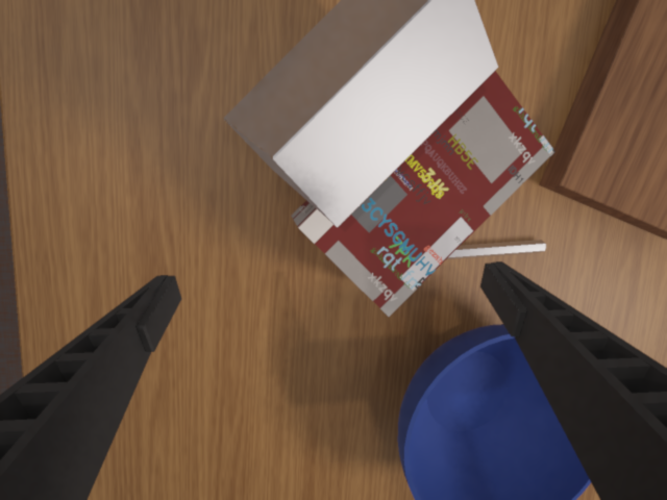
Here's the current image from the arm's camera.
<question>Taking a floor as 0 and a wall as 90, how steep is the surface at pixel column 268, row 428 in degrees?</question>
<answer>0°</answer>
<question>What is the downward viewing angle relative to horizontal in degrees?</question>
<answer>76°</answer>
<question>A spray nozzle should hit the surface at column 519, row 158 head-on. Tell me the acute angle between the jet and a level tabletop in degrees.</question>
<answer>90°</answer>
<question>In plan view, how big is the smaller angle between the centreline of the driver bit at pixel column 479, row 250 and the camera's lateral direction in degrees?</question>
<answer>2°</answer>
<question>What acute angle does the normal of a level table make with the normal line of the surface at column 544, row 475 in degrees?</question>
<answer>71°</answer>
